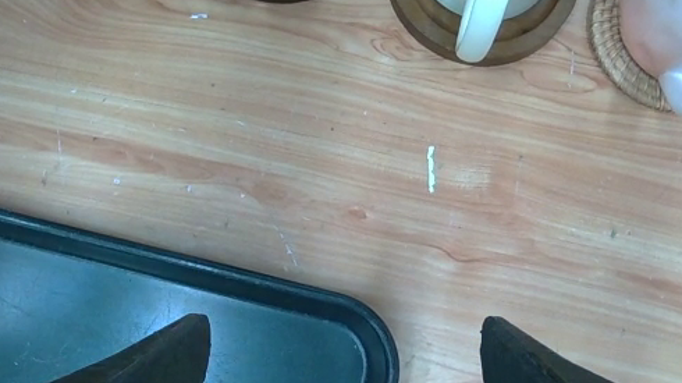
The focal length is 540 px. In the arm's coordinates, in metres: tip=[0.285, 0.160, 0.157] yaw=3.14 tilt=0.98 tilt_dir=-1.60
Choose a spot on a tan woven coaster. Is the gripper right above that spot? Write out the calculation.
Tan woven coaster: pixel (607, 43)
Spot straight below the gripper: (344, 327)
Offset right in the picture ≈ 0.148 m
Offset up in the picture ≈ 0.157 m
Picture right, in the arm's axes = (cos(yaw), sin(yaw)) = (cos(3.14), sin(3.14)) = (-1.000, 0.002)
Picture up, in the arm's axes = (-sin(yaw), cos(yaw)) = (-0.002, -1.000)
Move = offset right * picture right + offset up * picture up = 0.148 * (-1.000, 0.002) + 0.157 * (-0.002, -1.000) = (-0.148, -0.157) m
Target = tip + move = (0.285, 0.160) + (-0.148, -0.157) = (0.137, 0.003) m
Length of the move = sqrt((-0.148)^2 + (-0.157)^2) = 0.216 m
Lined up (within 0.02 m)? 0.216 >= 0.02, so no
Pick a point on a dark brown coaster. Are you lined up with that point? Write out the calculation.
Dark brown coaster: pixel (430, 22)
Spot straight below the gripper: (344, 327)
Offset right in the picture ≈ 0.048 m
Offset up in the picture ≈ 0.165 m
Picture right, in the arm's axes = (cos(yaw), sin(yaw)) = (cos(3.14), sin(3.14)) = (-1.000, 0.002)
Picture up, in the arm's axes = (-sin(yaw), cos(yaw)) = (-0.002, -1.000)
Move = offset right * picture right + offset up * picture up = 0.048 * (-1.000, 0.002) + 0.165 * (-0.002, -1.000) = (-0.048, -0.165) m
Target = tip + move = (0.285, 0.160) + (-0.048, -0.165) = (0.237, -0.005) m
Length of the move = sqrt((-0.048)^2 + (-0.165)^2) = 0.172 m
Lined up (within 0.02 m)? 0.172 >= 0.02, so no
